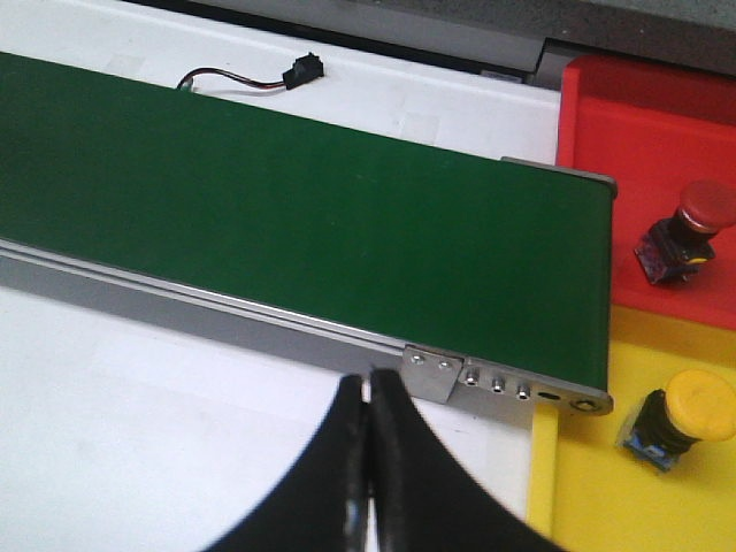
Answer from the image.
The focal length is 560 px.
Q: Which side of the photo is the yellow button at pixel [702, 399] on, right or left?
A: right
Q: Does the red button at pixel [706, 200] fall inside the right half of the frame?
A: yes
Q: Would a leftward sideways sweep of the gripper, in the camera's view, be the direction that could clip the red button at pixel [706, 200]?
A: no
